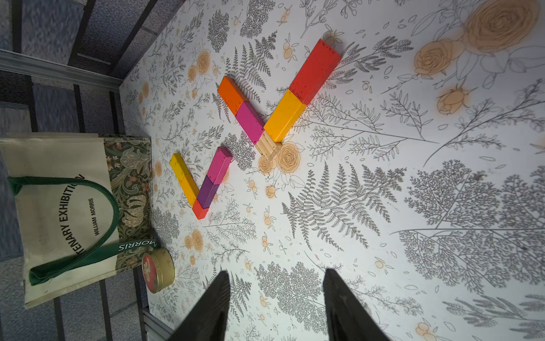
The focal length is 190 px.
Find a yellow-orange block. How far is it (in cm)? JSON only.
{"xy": [284, 118], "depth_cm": 25.1}
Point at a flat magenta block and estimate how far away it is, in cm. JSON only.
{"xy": [250, 122], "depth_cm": 28.5}
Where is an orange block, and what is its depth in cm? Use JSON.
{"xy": [231, 94], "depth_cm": 30.4}
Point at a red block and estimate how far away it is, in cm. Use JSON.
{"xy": [315, 74], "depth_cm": 22.3}
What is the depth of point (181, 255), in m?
0.47
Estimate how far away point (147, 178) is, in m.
0.54
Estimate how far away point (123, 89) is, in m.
0.62
